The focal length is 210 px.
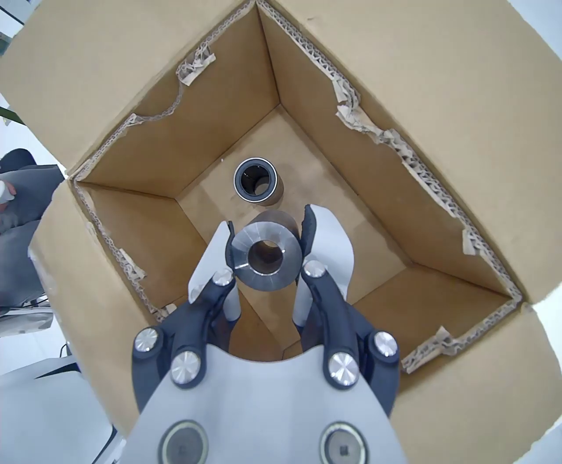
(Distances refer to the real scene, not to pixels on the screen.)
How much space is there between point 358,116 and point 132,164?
222mm

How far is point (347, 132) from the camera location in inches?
7.13

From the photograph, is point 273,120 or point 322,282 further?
point 273,120

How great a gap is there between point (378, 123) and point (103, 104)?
0.731 ft

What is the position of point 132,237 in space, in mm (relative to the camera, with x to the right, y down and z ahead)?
(-138, 14, 204)

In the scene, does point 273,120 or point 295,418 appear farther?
point 273,120

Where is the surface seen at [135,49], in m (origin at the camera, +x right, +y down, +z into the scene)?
(-0.110, -0.141, 0.159)

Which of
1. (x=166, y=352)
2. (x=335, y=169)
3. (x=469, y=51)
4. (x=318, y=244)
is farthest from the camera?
(x=335, y=169)

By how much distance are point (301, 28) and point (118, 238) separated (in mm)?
229

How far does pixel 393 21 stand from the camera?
0.420ft

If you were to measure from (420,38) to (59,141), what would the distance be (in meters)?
0.298

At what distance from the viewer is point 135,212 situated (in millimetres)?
232

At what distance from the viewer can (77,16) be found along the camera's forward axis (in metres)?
0.148

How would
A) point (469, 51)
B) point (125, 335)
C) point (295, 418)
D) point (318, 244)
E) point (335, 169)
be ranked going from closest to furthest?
point (295, 418) → point (318, 244) → point (469, 51) → point (125, 335) → point (335, 169)

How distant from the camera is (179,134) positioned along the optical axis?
22.7 cm

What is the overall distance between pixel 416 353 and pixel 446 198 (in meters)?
0.110

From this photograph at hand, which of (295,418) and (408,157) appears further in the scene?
(408,157)

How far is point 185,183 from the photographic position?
31.9 centimetres

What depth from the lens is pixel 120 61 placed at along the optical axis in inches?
6.35

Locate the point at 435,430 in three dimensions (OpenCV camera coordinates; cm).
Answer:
(11.7, 14.7, 12.8)

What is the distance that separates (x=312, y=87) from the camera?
0.178 metres

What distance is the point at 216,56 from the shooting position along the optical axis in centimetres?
17.4

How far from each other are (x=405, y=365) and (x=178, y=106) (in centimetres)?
28.7
